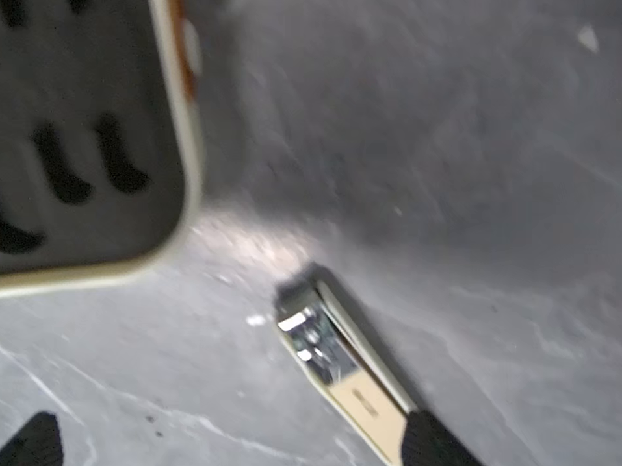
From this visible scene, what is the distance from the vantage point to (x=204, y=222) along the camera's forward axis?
0.13 meters

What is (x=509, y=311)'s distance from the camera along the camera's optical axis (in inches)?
6.18

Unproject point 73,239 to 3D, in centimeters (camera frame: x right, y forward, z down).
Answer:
(-6.4, 10.9, 0.2)

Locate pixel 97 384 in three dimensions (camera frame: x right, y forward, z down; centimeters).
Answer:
(-7.5, 14.6, 5.0)

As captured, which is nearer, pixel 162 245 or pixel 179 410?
pixel 162 245

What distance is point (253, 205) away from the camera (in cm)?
12.9

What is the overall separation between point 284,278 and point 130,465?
94mm

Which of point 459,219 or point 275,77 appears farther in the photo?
point 459,219

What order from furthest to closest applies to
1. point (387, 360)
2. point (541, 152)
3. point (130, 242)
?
point (387, 360), point (541, 152), point (130, 242)

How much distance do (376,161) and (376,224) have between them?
0.060 feet

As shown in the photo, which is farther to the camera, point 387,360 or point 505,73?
point 387,360

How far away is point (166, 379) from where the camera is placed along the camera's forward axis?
5.86 inches

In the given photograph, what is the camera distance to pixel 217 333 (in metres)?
0.14

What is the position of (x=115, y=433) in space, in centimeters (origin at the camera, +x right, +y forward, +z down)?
(-7.2, 15.5, 6.9)

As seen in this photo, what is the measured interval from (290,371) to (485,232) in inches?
2.87

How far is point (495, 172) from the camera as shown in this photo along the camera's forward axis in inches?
5.38

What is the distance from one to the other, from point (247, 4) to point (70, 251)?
0.08 m

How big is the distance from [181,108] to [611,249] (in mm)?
131

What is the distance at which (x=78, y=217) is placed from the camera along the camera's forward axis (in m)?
0.11

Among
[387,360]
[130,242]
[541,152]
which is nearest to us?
[130,242]

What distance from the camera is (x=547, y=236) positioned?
148mm

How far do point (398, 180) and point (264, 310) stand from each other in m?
0.06

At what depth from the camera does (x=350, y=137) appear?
12.5 cm
